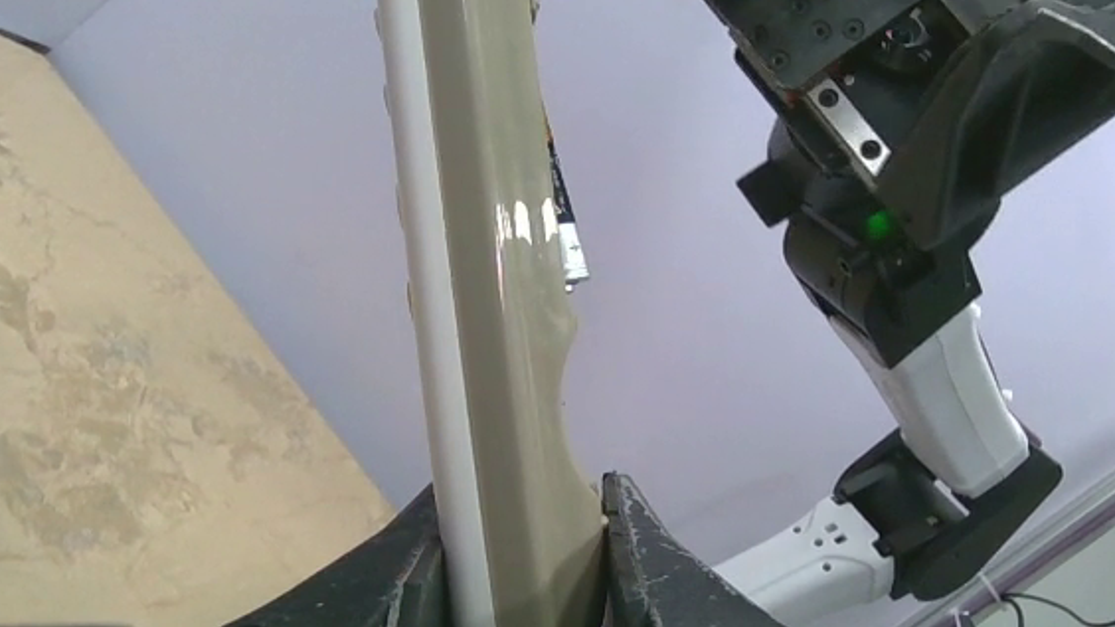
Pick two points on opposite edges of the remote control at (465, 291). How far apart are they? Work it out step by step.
Physical size ~ 2.3 cm
Opposite edges: (411, 299), (563, 279)
Apparent size = sqrt((563 - 411)**2 + (299 - 279)**2) = 153 px
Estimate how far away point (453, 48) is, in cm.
10.4
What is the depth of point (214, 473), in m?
0.543
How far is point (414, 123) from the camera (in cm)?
10.4
